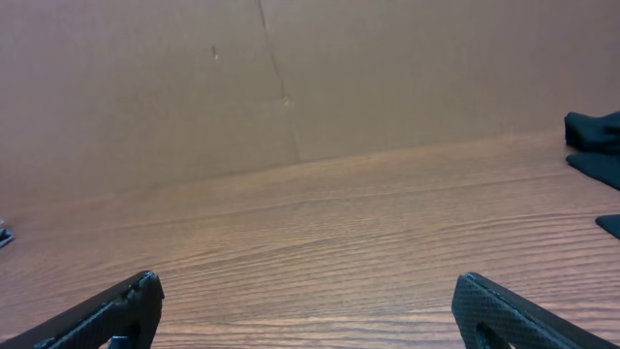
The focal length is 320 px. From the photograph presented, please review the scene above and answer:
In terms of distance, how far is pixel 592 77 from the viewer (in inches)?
20.76

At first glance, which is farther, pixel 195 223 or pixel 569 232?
pixel 195 223

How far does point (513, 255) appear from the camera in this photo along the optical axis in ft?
1.06

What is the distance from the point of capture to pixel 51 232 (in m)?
0.60

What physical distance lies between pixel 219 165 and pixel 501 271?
531 mm

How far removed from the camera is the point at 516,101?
556 mm

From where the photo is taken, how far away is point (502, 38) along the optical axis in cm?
51.1

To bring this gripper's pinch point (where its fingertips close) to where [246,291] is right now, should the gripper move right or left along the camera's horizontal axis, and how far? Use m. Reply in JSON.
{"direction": "left", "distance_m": 0.069}

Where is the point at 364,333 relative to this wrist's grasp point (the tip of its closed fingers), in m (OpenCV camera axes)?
(0.052, 0.108, 0.185)

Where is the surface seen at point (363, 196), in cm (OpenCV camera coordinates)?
(8.8, 3.6, 48.8)

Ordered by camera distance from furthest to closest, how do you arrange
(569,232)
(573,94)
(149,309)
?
(573,94), (569,232), (149,309)

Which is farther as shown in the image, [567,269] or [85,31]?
[85,31]

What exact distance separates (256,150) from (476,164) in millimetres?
402

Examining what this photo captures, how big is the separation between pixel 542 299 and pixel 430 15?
1.417 feet

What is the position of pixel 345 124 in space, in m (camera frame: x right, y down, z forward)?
(0.073, -0.093, 0.601)

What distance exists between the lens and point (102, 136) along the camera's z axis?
651 mm

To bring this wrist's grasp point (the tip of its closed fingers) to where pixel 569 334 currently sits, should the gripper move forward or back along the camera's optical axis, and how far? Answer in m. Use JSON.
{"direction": "back", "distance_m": 0.037}

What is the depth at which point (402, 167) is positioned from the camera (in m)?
0.55

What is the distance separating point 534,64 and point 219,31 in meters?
0.54

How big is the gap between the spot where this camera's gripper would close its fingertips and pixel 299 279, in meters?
0.28

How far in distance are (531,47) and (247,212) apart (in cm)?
54.1

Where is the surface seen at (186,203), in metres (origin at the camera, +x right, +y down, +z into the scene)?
(-0.229, 0.056, 0.595)

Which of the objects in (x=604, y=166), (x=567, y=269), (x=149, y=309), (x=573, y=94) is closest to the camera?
(x=149, y=309)

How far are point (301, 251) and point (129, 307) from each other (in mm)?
330

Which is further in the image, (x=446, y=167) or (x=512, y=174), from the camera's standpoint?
(x=446, y=167)

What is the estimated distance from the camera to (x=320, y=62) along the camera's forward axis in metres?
0.55

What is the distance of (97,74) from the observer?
58.7 centimetres
